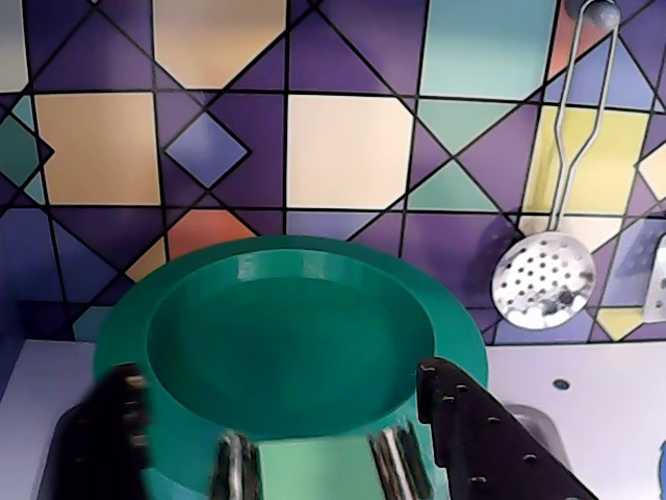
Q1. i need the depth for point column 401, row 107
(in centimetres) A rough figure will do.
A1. 33 centimetres.

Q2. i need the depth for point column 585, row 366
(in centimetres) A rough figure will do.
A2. 39 centimetres.

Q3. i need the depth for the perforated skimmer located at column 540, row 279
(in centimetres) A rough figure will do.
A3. 36 centimetres.

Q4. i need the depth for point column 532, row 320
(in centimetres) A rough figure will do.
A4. 37 centimetres.

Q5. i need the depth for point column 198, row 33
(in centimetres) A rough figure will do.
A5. 31 centimetres.

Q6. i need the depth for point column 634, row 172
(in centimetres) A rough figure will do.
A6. 36 centimetres.

